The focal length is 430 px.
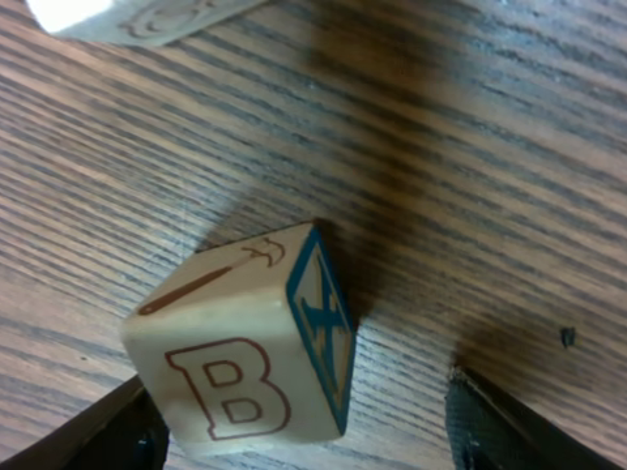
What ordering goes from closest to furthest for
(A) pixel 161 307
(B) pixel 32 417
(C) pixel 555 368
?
(A) pixel 161 307 < (C) pixel 555 368 < (B) pixel 32 417

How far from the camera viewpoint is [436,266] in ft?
0.285

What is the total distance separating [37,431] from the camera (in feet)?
0.419

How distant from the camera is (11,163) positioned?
0.094m

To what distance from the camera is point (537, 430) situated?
65 millimetres

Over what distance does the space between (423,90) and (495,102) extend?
1.3 cm

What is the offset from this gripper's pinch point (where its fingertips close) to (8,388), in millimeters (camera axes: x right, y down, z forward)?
(-88, 11, 28)

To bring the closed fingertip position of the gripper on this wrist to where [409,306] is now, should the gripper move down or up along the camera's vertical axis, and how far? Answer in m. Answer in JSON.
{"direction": "up", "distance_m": 0.019}

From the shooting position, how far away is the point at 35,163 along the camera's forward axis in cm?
9.3

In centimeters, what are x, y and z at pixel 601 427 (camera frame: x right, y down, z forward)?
(6.4, 4.3, 9.5)

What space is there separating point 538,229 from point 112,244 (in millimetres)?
91

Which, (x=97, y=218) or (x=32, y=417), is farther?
(x=32, y=417)

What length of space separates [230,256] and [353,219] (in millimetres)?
26

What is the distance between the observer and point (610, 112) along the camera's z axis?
0.072m

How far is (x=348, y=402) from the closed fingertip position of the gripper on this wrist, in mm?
20

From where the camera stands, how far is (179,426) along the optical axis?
0.240 ft

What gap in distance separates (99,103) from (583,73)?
9.0cm

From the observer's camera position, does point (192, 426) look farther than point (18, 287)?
No

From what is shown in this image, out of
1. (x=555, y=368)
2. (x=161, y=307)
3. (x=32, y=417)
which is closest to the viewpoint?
(x=161, y=307)

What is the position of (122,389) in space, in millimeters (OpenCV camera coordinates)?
(-36, 29, 79)

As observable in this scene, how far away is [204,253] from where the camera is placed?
9.1cm

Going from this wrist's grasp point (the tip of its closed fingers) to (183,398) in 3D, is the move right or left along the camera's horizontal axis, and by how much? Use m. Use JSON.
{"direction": "left", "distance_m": 0.020}

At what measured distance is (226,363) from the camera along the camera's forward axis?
0.066m

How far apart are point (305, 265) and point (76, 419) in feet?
0.146

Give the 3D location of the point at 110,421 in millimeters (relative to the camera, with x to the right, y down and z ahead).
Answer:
(-33, 30, 68)

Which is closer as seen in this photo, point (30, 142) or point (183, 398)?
point (183, 398)
